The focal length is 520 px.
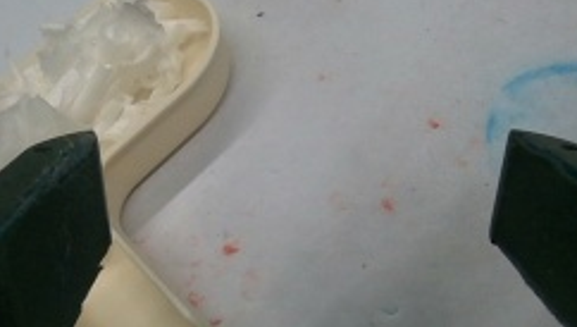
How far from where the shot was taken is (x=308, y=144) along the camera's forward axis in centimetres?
16.0

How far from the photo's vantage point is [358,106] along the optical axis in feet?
0.536

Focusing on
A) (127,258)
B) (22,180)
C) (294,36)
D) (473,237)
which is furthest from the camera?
(294,36)

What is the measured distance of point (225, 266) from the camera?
0.471ft

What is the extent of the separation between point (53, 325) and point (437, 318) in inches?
3.33

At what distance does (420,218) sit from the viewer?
13.7cm

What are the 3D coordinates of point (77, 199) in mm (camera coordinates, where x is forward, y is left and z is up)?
(91, 38, -6)

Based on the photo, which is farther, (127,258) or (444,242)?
(127,258)

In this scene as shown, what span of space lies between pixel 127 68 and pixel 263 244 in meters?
0.074

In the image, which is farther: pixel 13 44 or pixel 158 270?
pixel 13 44

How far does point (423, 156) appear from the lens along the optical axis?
0.483ft

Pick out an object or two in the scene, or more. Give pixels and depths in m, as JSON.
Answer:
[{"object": "scraps", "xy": [56, 89], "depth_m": 0.160}]

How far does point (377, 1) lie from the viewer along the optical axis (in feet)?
0.614

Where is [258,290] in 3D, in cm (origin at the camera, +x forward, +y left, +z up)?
(13.7, 0.8, -3.4)

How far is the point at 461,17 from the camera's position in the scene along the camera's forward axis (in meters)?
0.173

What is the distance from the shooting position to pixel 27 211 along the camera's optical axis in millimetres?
74

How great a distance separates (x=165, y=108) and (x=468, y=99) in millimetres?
90

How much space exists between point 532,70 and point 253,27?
0.098 metres
